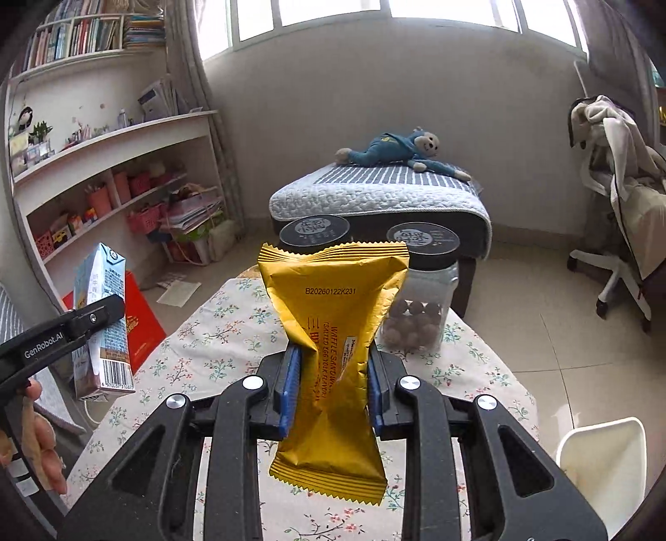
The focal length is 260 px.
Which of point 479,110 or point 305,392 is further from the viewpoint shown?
point 479,110

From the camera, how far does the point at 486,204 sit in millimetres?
1012

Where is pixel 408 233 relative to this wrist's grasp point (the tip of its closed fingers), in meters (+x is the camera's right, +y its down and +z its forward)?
(0.093, -0.085, 0.180)

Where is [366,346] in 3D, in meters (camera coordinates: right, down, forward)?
(0.013, 0.028, 0.094)

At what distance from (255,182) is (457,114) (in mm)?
1049

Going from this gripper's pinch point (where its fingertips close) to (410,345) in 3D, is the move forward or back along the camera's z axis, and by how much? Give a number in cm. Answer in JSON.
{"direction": "forward", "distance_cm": 21.3}

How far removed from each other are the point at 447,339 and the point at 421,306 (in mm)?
97

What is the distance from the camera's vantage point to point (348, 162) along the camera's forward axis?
2.759ft

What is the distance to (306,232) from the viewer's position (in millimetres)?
323

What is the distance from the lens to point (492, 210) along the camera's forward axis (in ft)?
3.332

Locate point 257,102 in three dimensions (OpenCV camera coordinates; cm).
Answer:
(-37.0, -82.8, 102.0)

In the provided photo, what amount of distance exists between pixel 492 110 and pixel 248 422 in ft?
4.042

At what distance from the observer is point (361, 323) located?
105 millimetres

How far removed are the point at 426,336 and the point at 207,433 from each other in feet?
1.054

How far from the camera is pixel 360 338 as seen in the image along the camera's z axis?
9.9 cm

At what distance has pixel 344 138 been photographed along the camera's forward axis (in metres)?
1.038

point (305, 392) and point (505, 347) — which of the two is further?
point (505, 347)

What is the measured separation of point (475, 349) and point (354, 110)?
1.031 m

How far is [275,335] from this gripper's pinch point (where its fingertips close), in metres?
0.291

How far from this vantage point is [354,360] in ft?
0.304

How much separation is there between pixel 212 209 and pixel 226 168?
246 millimetres

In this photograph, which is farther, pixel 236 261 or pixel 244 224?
pixel 244 224

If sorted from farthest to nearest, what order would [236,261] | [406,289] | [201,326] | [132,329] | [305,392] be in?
[236,261] > [132,329] > [201,326] > [406,289] > [305,392]

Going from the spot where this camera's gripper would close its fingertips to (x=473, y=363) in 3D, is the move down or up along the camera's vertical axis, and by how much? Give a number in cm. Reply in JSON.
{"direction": "down", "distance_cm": 9.4}

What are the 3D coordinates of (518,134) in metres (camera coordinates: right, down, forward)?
(0.808, -0.602, 0.779)

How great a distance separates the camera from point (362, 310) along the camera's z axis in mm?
109

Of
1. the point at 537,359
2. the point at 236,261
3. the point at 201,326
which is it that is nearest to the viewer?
the point at 201,326
